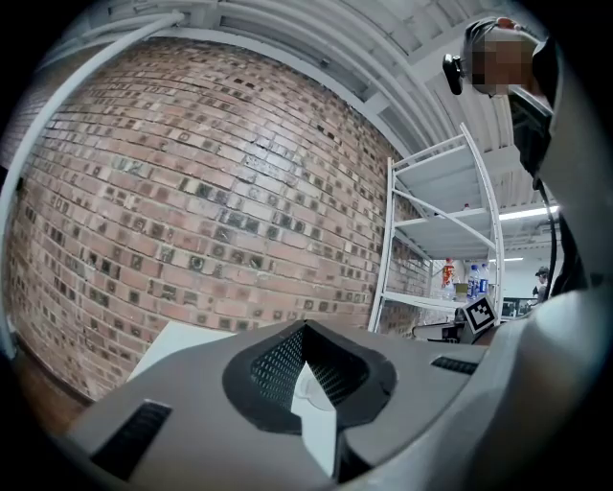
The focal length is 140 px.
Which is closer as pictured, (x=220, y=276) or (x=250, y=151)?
(x=220, y=276)

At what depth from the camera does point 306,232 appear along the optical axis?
61.0 cm

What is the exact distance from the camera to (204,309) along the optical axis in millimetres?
394

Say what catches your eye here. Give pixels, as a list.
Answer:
- cup [313, 390]

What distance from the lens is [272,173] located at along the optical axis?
0.56 meters

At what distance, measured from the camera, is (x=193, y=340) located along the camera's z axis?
34.1cm

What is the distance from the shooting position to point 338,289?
2.196 feet

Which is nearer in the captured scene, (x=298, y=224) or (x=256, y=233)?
(x=256, y=233)

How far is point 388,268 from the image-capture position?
35.46 inches

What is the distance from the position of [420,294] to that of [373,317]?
1.03 meters

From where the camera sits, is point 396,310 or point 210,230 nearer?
point 210,230

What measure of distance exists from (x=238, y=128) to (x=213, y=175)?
271 millimetres

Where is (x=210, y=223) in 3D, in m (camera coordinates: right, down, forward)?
(-0.327, -0.065, 0.436)

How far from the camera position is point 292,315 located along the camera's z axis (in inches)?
20.73

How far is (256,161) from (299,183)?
0.21 m

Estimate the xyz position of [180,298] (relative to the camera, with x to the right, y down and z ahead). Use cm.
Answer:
(-40.8, 18.1, 36.4)

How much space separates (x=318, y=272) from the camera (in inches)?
24.19

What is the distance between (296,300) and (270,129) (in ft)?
2.57
